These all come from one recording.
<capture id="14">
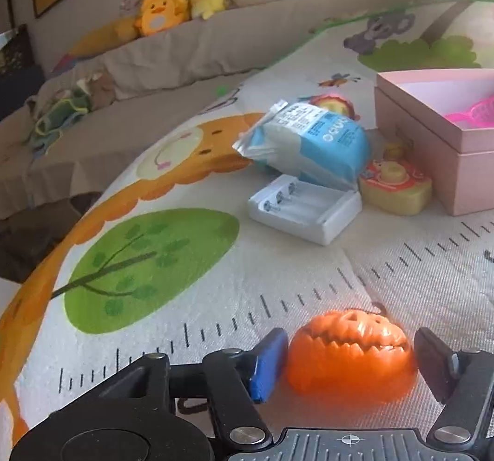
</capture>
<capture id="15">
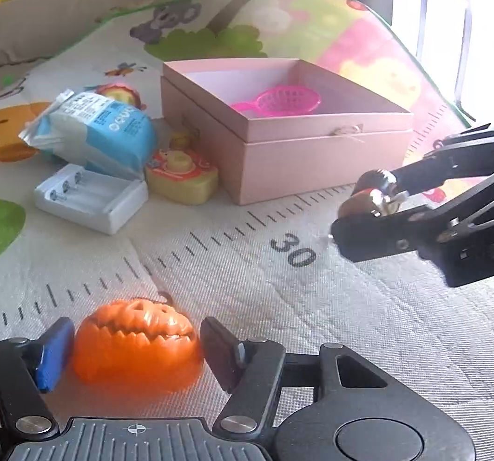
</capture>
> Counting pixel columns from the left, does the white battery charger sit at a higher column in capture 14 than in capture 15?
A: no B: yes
B
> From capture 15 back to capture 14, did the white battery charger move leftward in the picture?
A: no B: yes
A
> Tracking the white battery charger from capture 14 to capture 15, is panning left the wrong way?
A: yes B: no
B
